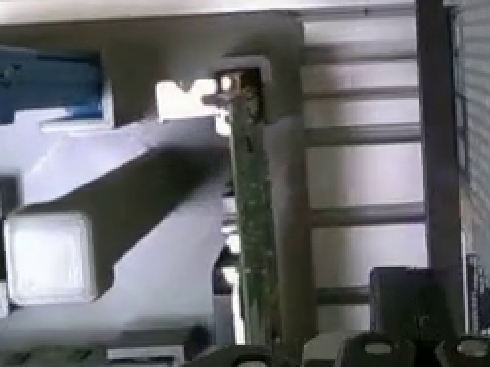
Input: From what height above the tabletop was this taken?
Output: 0.375 m
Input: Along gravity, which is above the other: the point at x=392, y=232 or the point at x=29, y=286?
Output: The point at x=29, y=286
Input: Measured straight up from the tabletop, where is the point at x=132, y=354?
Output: 0.026 m
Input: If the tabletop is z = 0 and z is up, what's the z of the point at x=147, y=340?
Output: 0.018 m
